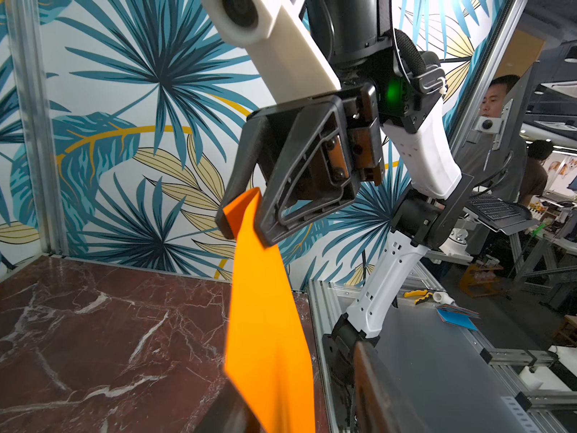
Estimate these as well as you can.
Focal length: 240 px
What's the distance to the spot at pixel (61, 91) from the camera position? Tell me briefly.
=> Its depth is about 597 millimetres.
Which is closer to the camera if you compare the spot at pixel (174, 373) and the spot at pixel (362, 42)? Tell me briefly.
=> That's the spot at pixel (362, 42).
Estimate how far from the lens the spot at pixel (227, 112) is. Tell me briefly.
=> It's roughly 621 millimetres from the lens.
Give me the depth of the spot at pixel (30, 66). Tell me briefly.
=> Close to 566 millimetres.
Would you say the spot at pixel (49, 232) sits under 1000 millimetres away from the camera? Write 1 for yes and 0 for no.
=> 1
